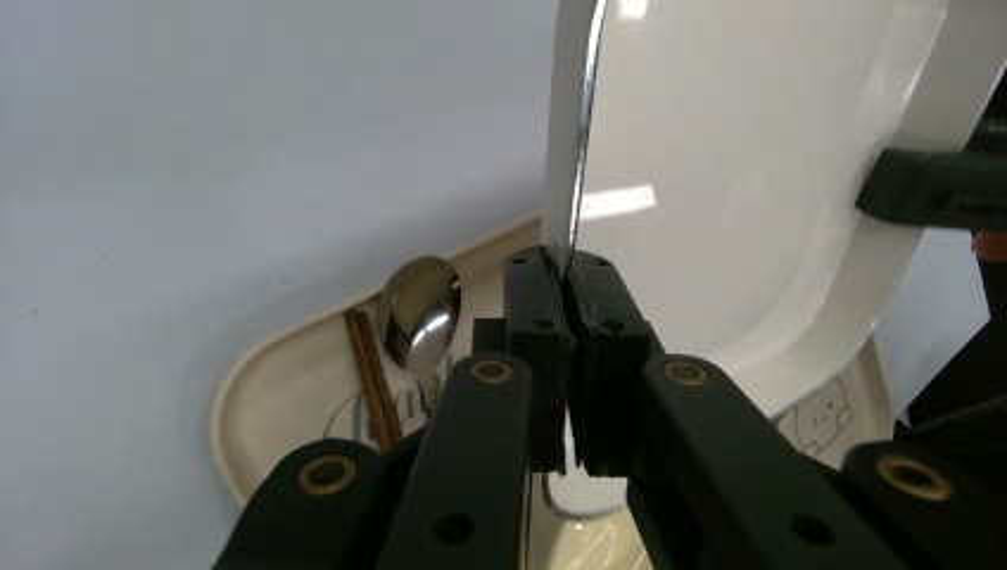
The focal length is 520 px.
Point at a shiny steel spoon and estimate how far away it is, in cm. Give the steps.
Position in the image: (421, 295)
Edges: (379, 319), (450, 338)
Size in the image = √((450 - 379)² + (338 - 319)²) = 73 px
Real size ≈ 2.8 cm
Depth = focal length × real size / size in the image = 520 × 2.8 / 73 = 19.9 cm
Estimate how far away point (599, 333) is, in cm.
7.9
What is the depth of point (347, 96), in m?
0.207
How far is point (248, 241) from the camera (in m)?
0.188
